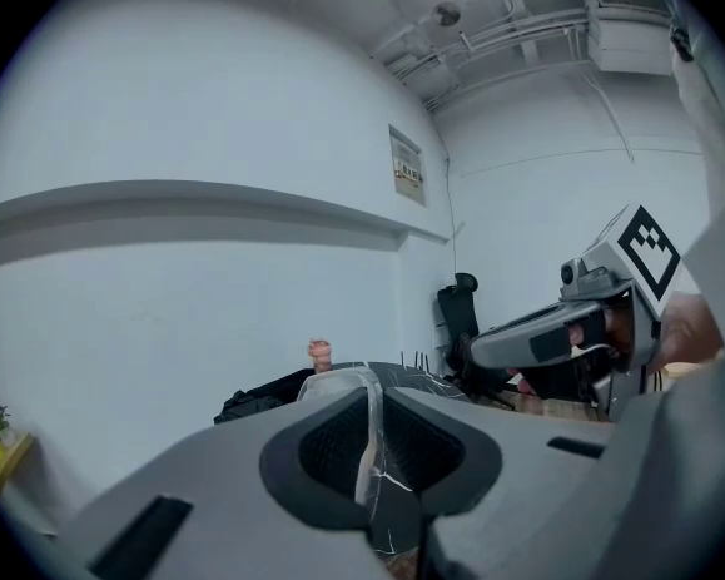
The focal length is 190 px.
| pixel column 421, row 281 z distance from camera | 4.6 feet. |
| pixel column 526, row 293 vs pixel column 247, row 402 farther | Pixel column 526, row 293. |
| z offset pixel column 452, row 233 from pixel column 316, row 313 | 2.6 feet. |
